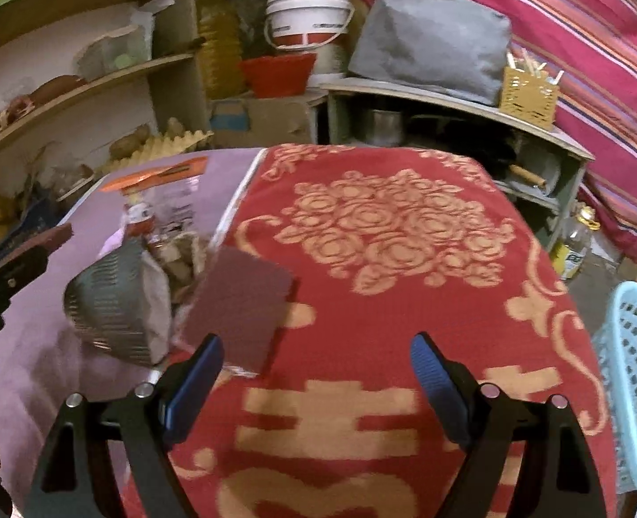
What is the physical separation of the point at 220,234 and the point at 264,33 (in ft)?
3.009

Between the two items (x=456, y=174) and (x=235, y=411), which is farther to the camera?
(x=456, y=174)

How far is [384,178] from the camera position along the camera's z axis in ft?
1.054

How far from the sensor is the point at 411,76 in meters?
0.625

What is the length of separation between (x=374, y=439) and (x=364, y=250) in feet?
0.494

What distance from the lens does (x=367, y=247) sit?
229 mm

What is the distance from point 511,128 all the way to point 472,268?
77.4cm

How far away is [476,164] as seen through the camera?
13.89 inches

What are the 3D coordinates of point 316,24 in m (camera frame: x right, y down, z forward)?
(-0.002, -0.743, 0.631)

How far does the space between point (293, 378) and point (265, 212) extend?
0.175m

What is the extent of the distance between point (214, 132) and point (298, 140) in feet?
0.976

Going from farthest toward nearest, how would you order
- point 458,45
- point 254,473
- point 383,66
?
1. point 383,66
2. point 458,45
3. point 254,473

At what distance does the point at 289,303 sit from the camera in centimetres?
18.9

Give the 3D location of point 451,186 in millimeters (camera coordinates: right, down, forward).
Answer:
(167, -91, 305)

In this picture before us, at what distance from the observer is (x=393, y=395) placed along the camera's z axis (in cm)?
13.7

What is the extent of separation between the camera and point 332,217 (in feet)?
0.871

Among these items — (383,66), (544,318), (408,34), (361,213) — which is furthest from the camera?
(383,66)

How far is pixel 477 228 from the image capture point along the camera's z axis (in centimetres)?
24.2

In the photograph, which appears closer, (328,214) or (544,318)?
(544,318)

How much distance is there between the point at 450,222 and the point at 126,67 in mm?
710

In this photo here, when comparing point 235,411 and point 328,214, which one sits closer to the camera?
point 235,411

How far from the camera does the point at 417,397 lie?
134 mm

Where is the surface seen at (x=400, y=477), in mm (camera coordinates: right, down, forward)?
(42, 111, 101)
